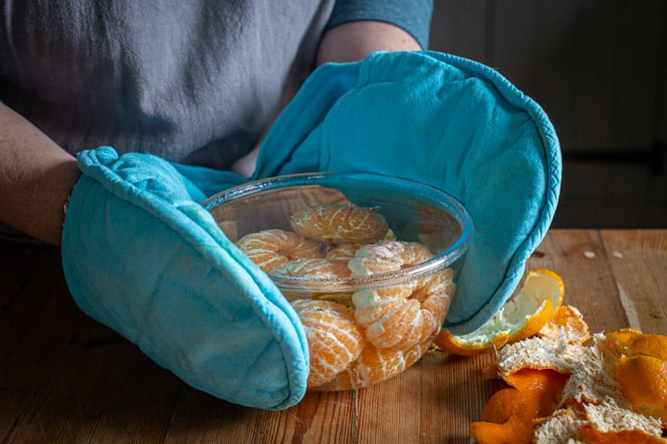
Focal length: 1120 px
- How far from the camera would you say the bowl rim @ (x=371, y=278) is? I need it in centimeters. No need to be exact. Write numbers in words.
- seventy-five centimetres
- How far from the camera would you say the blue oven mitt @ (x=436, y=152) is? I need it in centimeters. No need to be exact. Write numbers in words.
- eighty-seven centimetres
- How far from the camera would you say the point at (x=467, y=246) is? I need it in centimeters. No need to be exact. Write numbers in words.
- eighty centimetres
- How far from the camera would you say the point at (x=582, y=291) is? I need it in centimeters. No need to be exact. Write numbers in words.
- ninety-three centimetres
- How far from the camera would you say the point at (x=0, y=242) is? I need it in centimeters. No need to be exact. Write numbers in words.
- one hundred four centimetres
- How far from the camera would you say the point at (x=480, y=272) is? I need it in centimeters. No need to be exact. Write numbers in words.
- eighty-one centimetres
